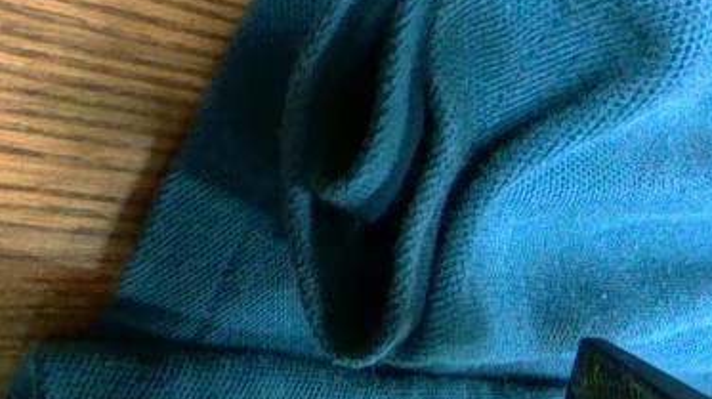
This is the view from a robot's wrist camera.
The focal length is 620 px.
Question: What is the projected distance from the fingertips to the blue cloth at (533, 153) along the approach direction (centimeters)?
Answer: 2.1 cm.

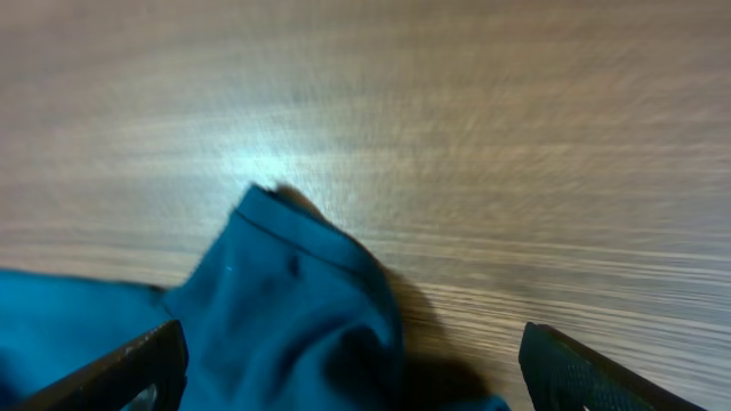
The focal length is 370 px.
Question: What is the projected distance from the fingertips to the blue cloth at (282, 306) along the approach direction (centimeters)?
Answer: 9.2 cm.

